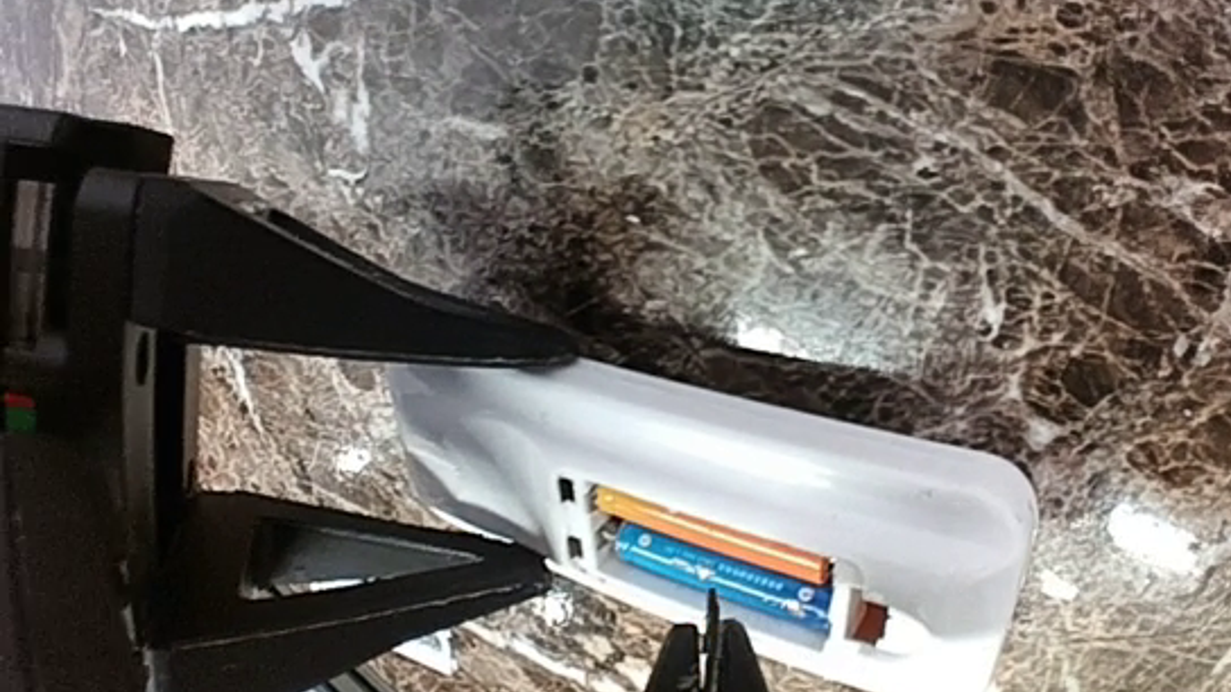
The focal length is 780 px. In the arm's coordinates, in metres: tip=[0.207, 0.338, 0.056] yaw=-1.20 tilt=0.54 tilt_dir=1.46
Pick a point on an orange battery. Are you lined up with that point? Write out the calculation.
Orange battery: at (777, 557)
Going straight down, the gripper lands at: (780, 563)
Offset right in the image ≈ 0.000 m
Offset up in the image ≈ 0.001 m
Image right, in the arm's axes = (cos(yaw), sin(yaw)) = (cos(-1.20), sin(-1.20)) = (0.362, -0.932)
Image up, in the arm's axes = (-sin(yaw), cos(yaw)) = (0.932, 0.362)
Move = offset right * image right + offset up * image up = 0.000 * (0.362, -0.932) + 0.001 * (0.932, 0.362) = (0.001, 0.000) m
Goal = tip + move = (0.207, 0.338) + (0.001, 0.000) = (0.208, 0.338) m
Length of the move = sqrt(0.001^2 + 0.000^2) = 0.001 m
Lined up (within 0.02 m)? 0.001 < 0.02, so yes
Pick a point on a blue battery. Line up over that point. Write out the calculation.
Blue battery: at (802, 602)
Going straight down, the gripper lands at: (780, 563)
Offset right in the image ≈ 0.005 m
Offset up in the image ≈ -0.007 m
Image right, in the arm's axes = (cos(yaw), sin(yaw)) = (cos(-1.20), sin(-1.20)) = (0.362, -0.932)
Image up, in the arm's axes = (-sin(yaw), cos(yaw)) = (0.932, 0.362)
Move = offset right * image right + offset up * image up = 0.005 * (0.362, -0.932) + (-0.007) * (0.932, 0.362) = (-0.005, -0.007) m
Goal = tip + move = (0.207, 0.338) + (-0.005, -0.007) = (0.202, 0.331) m
Length of the move = sqrt((-0.005)^2 + (-0.007)^2) = 0.009 m
Lined up before moving (within 0.02 m)? 0.009 < 0.02, so yes
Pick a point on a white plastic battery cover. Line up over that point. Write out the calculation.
White plastic battery cover: at (922, 523)
Going straight down, the gripper lands at: (780, 563)
Offset right in the image ≈ 0.022 m
Offset up in the image ≈ 0.012 m
Image right, in the arm's axes = (cos(yaw), sin(yaw)) = (cos(-1.20), sin(-1.20)) = (0.362, -0.932)
Image up, in the arm's axes = (-sin(yaw), cos(yaw)) = (0.932, 0.362)
Move = offset right * image right + offset up * image up = 0.022 * (0.362, -0.932) + 0.012 * (0.932, 0.362) = (0.019, -0.016) m
Goal = tip + move = (0.207, 0.338) + (0.019, -0.016) = (0.226, 0.322) m
Length of the move = sqrt(0.019^2 + (-0.016)^2) = 0.025 m
Lined up before moving (within 0.02 m)? 0.025 >= 0.02, so no
